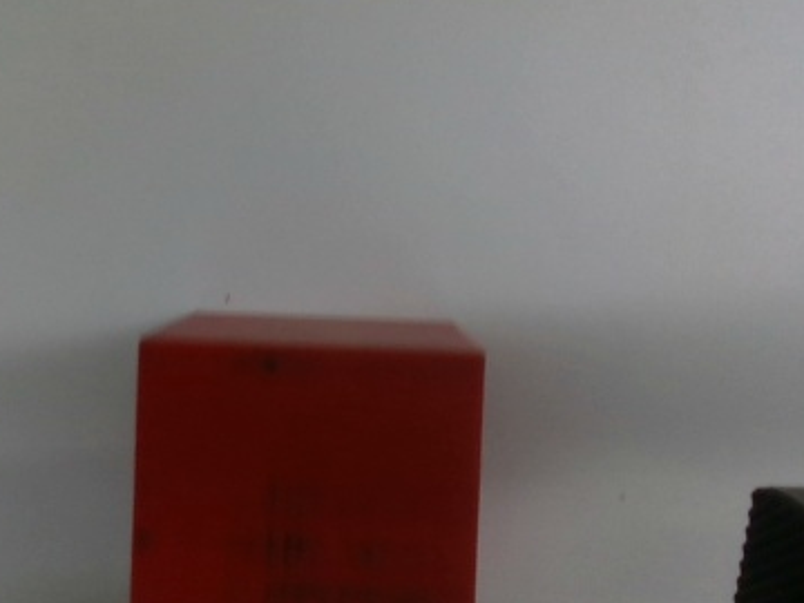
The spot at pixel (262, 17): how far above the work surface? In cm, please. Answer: 0.0 cm.
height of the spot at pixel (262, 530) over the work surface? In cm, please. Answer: 4.7 cm.
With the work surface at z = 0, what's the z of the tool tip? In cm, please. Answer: 8.2 cm.
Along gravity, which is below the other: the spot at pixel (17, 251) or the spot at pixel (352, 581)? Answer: The spot at pixel (17, 251).
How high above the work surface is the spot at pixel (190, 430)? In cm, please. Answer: 4.8 cm.
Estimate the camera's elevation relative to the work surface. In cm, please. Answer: 19.8 cm.
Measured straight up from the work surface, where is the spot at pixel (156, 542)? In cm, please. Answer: 4.8 cm.
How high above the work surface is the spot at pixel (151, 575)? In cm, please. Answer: 4.8 cm.
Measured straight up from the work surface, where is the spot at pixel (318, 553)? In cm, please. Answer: 4.7 cm.
